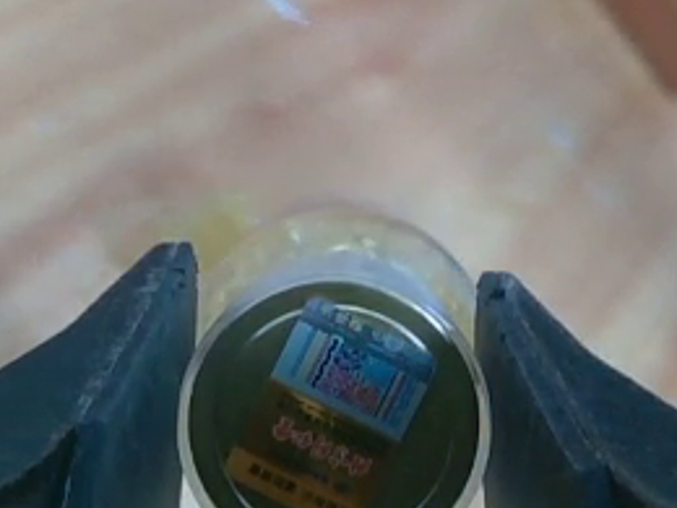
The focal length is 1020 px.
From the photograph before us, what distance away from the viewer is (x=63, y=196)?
327mm

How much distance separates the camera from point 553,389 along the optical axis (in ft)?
0.33

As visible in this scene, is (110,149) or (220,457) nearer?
(220,457)

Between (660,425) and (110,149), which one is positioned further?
(110,149)

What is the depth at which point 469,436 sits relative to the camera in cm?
13.1

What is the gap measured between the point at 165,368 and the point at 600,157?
0.37 meters

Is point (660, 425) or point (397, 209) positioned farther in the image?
point (397, 209)

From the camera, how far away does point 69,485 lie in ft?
0.27

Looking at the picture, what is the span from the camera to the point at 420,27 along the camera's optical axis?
420mm

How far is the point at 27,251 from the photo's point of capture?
1.040 feet

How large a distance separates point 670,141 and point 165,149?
26.0cm

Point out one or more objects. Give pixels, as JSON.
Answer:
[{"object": "small clear amber-tinted vial", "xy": [334, 423]}]

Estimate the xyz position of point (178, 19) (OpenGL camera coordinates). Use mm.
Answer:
(-58, 85, -363)

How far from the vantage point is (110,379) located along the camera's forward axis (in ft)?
0.32

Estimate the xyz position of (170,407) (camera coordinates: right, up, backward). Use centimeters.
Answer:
(-2.0, -1.8, -12.5)

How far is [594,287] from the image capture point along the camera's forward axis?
1.436 ft

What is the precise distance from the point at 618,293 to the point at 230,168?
18.7 cm

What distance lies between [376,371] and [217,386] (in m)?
0.02
